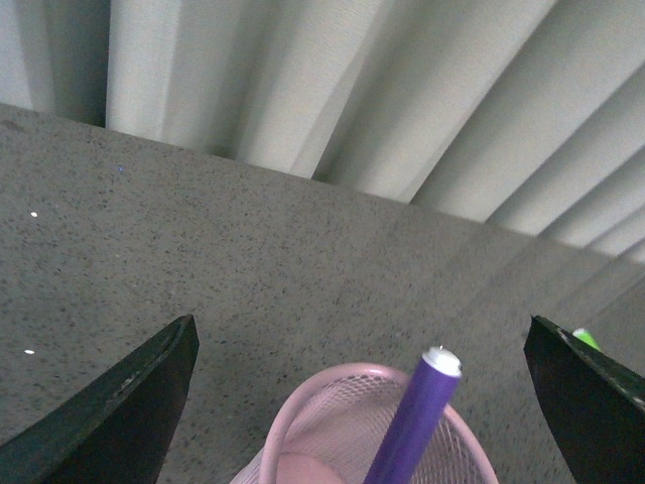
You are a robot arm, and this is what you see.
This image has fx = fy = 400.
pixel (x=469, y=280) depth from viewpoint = 0.426 m
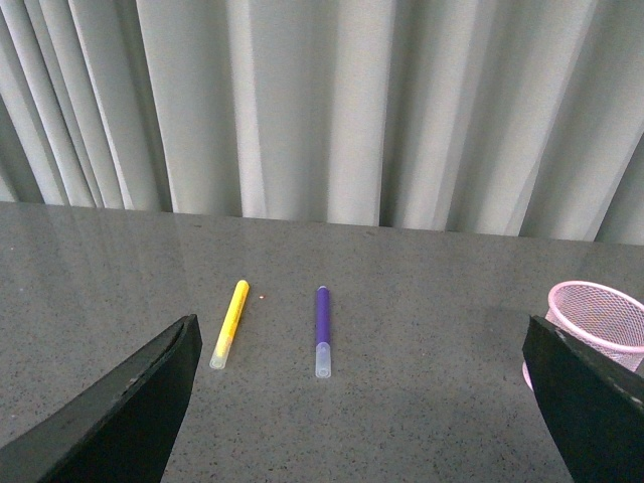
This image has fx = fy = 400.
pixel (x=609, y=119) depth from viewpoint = 0.565 m
